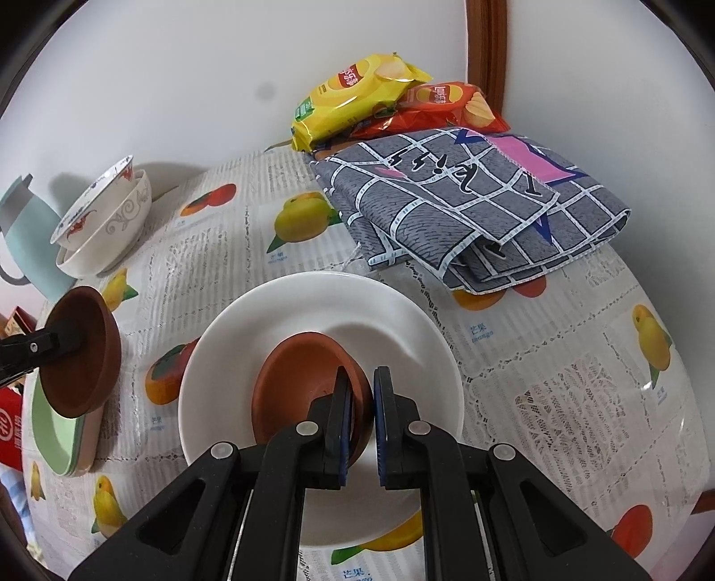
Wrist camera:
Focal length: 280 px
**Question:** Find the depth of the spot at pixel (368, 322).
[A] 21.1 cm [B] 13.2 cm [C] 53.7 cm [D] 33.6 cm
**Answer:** [B]

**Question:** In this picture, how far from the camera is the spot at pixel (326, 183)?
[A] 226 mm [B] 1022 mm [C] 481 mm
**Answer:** [A]

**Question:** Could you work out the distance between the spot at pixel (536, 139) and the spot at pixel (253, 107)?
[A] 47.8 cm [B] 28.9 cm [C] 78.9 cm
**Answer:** [A]

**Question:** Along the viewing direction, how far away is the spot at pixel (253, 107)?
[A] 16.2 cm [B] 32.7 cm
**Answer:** [B]

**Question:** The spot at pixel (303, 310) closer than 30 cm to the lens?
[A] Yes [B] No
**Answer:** [A]

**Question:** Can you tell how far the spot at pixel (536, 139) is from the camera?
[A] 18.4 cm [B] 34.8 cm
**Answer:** [B]

